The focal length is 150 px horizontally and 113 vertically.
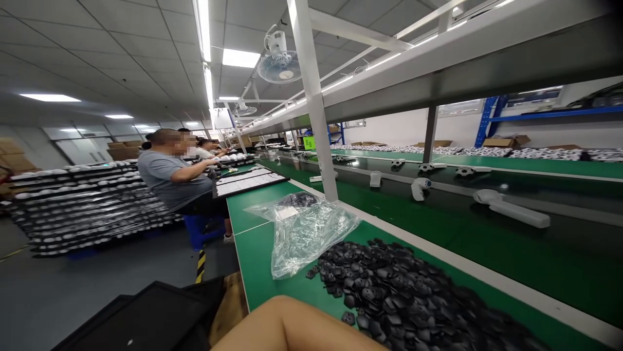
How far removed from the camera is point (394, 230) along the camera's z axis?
41.1cm

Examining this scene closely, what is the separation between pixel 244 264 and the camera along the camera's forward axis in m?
0.352

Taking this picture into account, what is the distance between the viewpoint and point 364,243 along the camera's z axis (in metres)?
0.374

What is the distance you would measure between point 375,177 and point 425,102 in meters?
0.654

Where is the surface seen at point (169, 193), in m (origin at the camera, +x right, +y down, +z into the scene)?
(-1.100, 0.207, 1.135)

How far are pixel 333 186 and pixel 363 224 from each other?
21.0cm

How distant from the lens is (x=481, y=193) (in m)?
0.499

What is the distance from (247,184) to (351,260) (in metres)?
0.794

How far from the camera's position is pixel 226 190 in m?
0.900

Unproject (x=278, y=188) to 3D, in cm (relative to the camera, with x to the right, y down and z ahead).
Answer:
(-21.0, 11.9, 84.6)

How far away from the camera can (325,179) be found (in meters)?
0.578

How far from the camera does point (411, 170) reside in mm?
1019

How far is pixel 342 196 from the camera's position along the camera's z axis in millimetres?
650

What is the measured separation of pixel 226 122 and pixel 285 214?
194.9 cm

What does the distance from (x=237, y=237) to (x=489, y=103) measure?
315.2 cm

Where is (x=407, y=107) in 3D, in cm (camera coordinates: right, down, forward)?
(55.0, -52.2, 91.2)

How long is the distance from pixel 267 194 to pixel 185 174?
0.667m

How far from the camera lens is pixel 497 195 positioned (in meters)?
0.466
